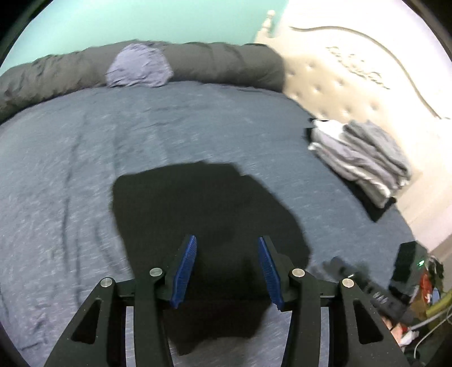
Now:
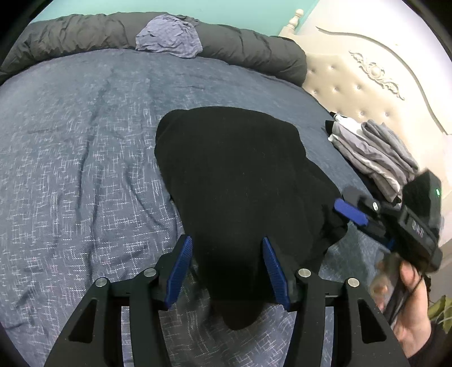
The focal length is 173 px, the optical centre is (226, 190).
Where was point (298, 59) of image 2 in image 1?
[274, 64]
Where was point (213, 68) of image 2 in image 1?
[183, 93]
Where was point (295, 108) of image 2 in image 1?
[273, 120]
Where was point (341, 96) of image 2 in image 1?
[323, 95]
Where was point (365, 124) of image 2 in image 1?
[346, 127]
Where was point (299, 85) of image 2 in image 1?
[280, 91]
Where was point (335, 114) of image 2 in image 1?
[313, 120]
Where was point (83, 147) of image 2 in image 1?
[63, 210]
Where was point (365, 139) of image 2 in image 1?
[347, 143]
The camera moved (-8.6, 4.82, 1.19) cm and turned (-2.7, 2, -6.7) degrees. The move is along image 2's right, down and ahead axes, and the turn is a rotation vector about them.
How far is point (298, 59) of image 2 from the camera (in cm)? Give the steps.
Same point in image 1: (274, 64)
Lens distortion: too large to triangulate
Depth ≈ 66.6 cm
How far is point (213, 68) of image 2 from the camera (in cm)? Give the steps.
Same point in image 1: (183, 93)
Lens distortion: too large to triangulate
Depth ≈ 52.7 cm
